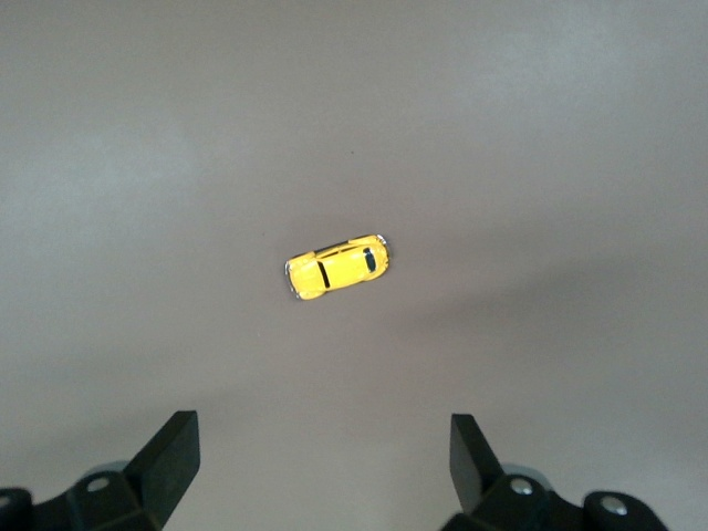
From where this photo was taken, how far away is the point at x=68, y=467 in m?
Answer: 0.494 metres
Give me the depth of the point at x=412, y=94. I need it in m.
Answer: 0.443 metres
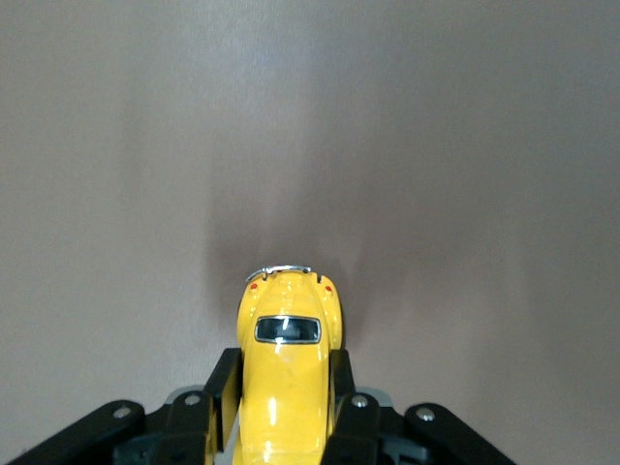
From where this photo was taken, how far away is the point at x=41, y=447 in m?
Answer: 0.098 metres
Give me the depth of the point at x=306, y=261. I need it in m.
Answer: 0.178 metres
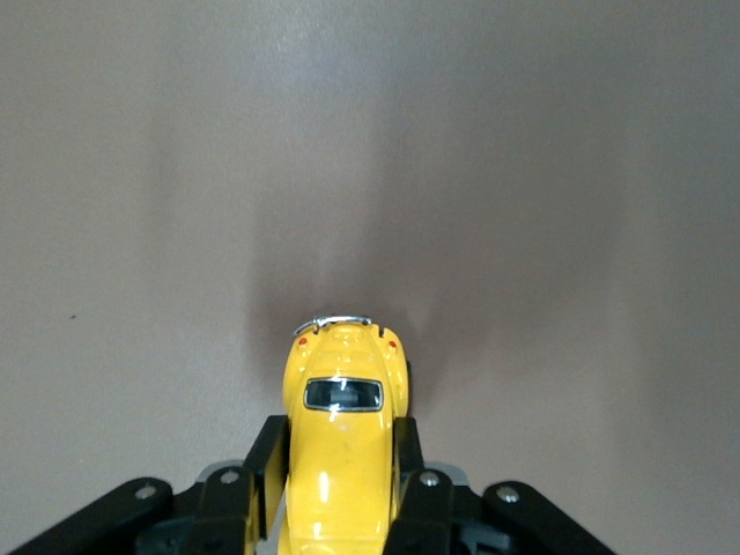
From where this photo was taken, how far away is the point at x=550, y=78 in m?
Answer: 0.173 metres
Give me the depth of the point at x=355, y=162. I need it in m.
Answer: 0.174 metres
